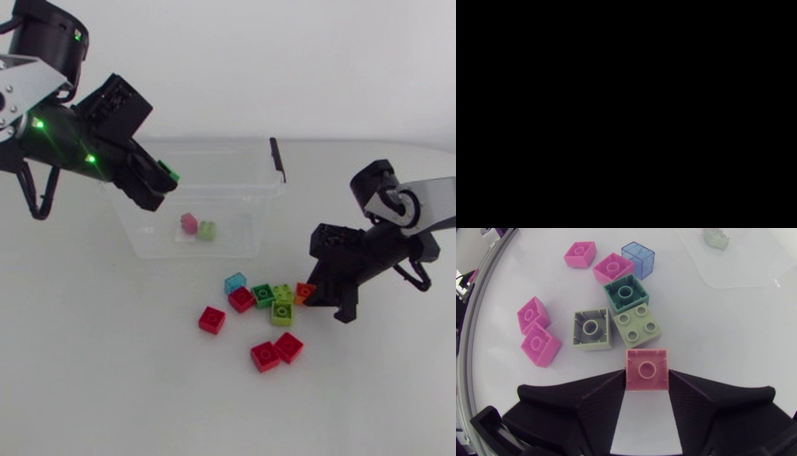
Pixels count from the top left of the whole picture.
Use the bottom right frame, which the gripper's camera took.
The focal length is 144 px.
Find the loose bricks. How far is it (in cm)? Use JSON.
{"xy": [636, 325], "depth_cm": 11.6}
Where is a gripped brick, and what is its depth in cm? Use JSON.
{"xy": [646, 368], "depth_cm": 13.3}
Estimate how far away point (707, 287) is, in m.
0.16
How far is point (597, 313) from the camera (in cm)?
11.8
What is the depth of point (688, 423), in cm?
7.2
